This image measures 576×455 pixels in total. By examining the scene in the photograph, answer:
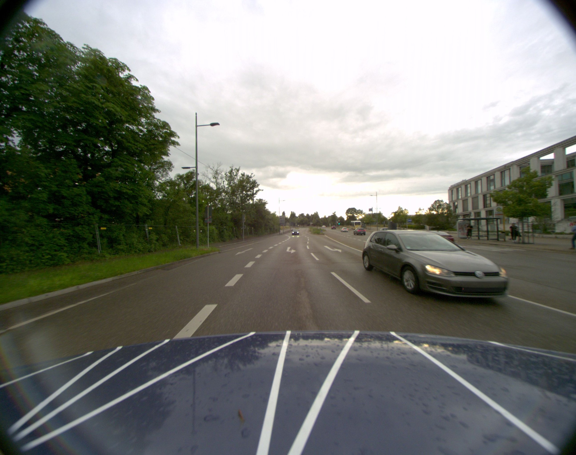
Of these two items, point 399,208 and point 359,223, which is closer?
point 399,208

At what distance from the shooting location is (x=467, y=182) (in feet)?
180

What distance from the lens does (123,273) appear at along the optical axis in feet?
26.0

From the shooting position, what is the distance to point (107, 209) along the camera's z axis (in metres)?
12.0

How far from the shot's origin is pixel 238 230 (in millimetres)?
33147

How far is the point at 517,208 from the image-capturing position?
1705 centimetres

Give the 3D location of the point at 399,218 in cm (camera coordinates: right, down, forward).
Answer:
(2215, -221, 4061)

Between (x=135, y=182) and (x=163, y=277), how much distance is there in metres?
8.95

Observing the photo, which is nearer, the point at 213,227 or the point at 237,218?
the point at 213,227

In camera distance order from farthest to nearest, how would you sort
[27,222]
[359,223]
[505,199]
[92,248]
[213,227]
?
[359,223] → [213,227] → [505,199] → [92,248] → [27,222]

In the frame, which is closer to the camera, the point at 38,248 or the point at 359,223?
the point at 38,248

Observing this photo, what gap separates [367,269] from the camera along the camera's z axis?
7056mm

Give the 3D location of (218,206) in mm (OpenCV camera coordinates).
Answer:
(-11685, -3889, 33468)

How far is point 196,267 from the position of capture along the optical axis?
9846mm

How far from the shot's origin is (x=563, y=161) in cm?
3149

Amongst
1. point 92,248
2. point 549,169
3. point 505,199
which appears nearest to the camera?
point 92,248

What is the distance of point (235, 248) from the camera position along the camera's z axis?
18.8 m

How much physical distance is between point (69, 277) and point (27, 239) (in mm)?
4238

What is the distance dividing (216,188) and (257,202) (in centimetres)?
1287

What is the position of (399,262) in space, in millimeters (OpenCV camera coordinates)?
(2950, 871, 5423)

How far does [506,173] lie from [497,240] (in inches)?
1446

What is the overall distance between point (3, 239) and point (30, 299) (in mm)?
5738

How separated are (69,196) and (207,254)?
718 cm
